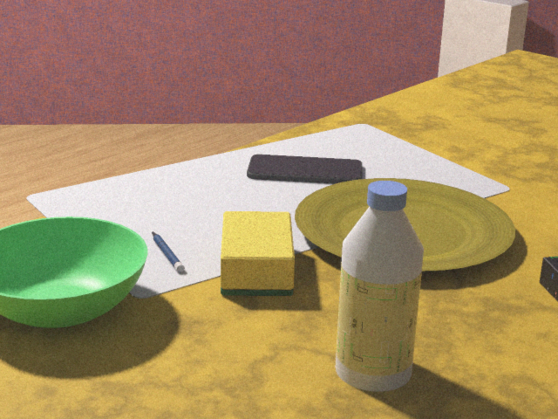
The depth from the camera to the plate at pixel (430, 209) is 109.5 centimeters.
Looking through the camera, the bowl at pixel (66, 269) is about 92.6 centimeters away.
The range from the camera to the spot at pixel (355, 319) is 75.5 centimeters.
